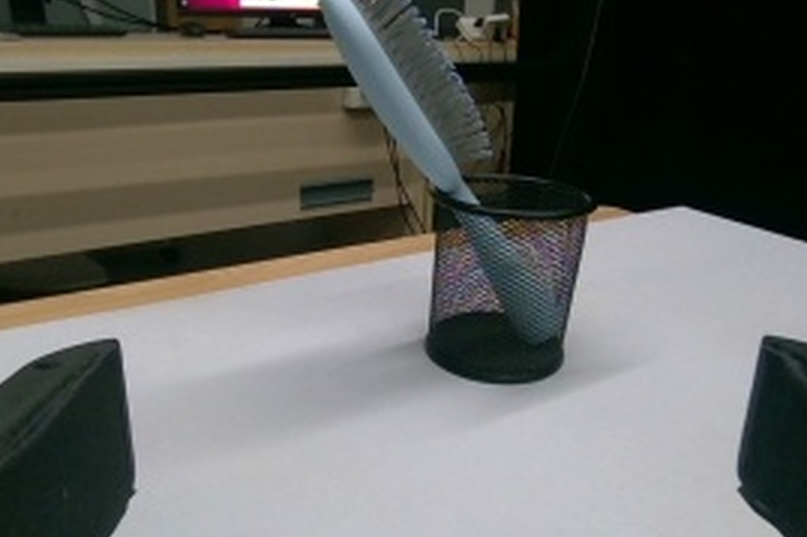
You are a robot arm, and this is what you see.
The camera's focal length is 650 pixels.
By my estimate, the cup located at (511, 238) is 12.8 in from the camera.
The width across the cup located at (511, 238) works out to 3.0 in.
